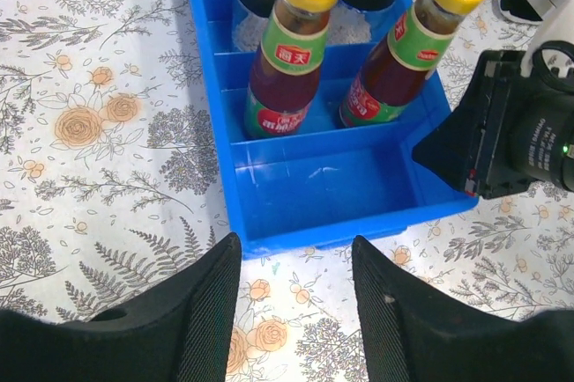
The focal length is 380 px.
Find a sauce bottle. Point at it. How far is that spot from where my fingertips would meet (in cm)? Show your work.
Where the fingertips would meet: pixel (297, 242), depth ~ 14.9 cm
Sauce bottle: pixel (401, 62), depth ~ 26.8 cm
Ahead = object depth - fingertip depth = 26.8 - 14.9 = 11.9 cm
Right of the fingertips ~ 7.2 cm
Down from the fingertips ~ -11.2 cm
Distance = sqrt(ahead**2 + right**2 + down**2) = sqrt(11.9**2 + 7.2**2 + (-11.2)**2) = 17.9 cm
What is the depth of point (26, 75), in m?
0.345
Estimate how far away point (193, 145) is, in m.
0.357
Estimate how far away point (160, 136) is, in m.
0.354
